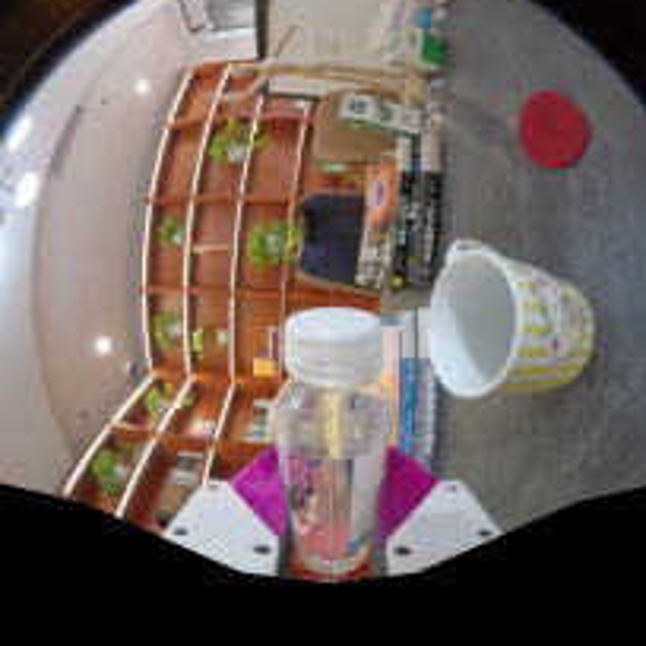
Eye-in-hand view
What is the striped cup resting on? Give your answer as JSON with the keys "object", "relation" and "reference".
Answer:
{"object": "striped cup", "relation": "on", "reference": "grey surface"}
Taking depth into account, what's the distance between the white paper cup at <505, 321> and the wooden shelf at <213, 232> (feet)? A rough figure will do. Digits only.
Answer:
8
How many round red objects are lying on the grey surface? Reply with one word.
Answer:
One
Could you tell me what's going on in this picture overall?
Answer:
A gripper with purple fingers is holding a clear plastic bottle with a white cap, and the view is turned on its side. Beside it is a grey surface with a yellow-and-white striped cup, a round red object, and some books and boxes. Behind them is a large reddish-brown shelving unit with green plants, under a white ceiling with lights.
